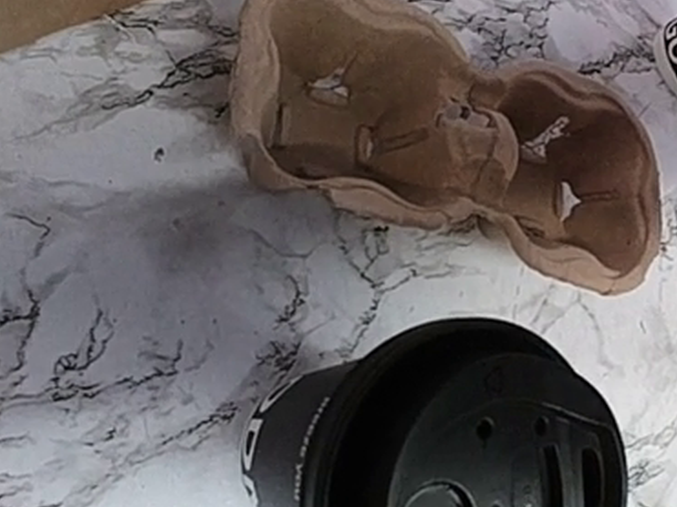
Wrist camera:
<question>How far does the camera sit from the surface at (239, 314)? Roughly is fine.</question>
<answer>Estimated at 23 cm.</answer>
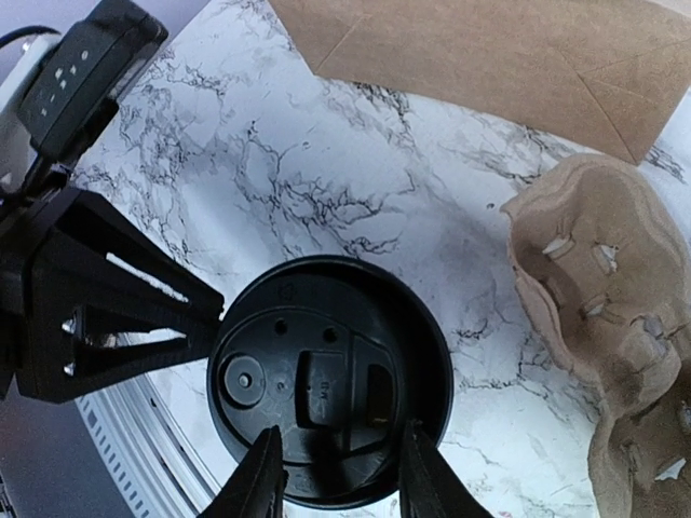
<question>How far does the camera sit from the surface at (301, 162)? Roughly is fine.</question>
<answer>Estimated at 28 cm.</answer>
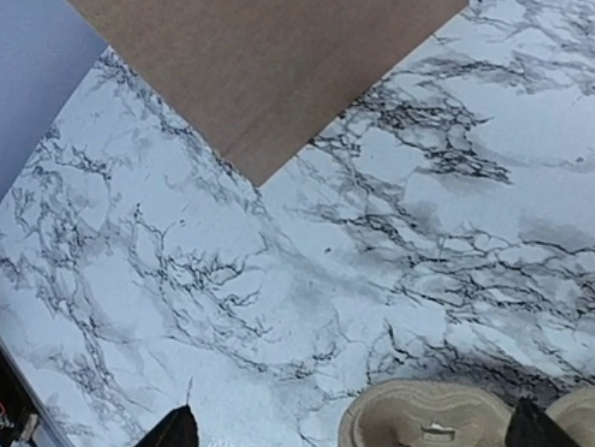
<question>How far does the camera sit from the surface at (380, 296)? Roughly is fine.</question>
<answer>Estimated at 34 cm.</answer>
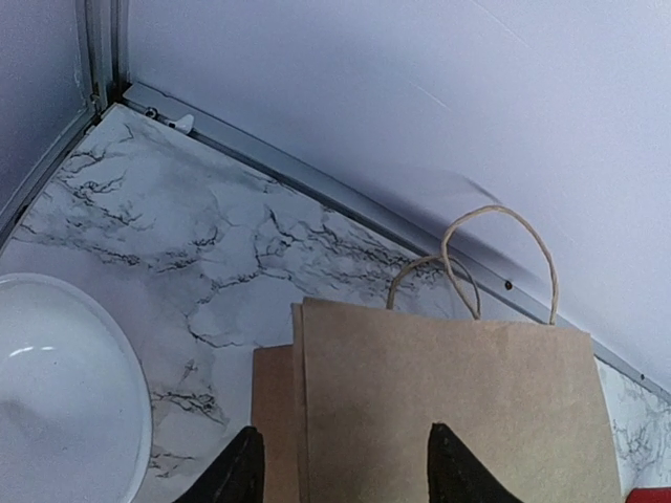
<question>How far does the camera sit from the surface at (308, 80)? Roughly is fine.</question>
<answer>Estimated at 22 cm.</answer>
